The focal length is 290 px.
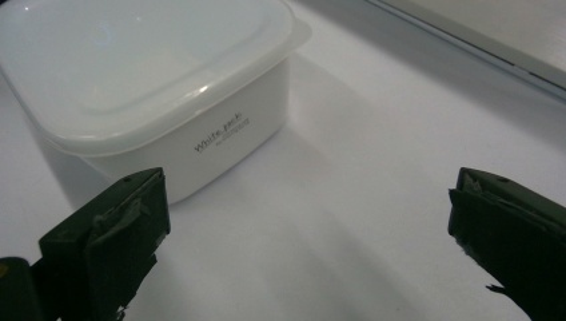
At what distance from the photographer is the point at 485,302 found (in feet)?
0.41

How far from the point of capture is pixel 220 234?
5.59 inches

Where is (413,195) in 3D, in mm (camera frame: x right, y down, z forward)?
(68, 19, 151)

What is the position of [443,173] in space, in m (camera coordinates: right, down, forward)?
(0.088, 0.007, 0.158)

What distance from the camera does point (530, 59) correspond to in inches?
7.30

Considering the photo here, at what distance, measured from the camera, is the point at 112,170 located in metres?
0.12

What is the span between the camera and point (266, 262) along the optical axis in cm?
13.4

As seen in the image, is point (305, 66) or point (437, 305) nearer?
point (437, 305)

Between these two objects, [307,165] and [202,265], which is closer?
[202,265]

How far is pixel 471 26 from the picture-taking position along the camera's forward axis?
0.20 meters

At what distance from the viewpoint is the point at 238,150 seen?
15.6cm

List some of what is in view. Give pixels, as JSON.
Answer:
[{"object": "container", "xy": [154, 86]}]

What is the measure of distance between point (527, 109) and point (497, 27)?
0.213 ft

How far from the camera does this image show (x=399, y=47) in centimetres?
21.7

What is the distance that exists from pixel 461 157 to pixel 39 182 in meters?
0.24

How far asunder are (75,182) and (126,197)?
0.12 m

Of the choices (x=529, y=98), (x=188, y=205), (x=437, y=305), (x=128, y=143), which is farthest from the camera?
(x=529, y=98)

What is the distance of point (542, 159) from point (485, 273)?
0.08 metres
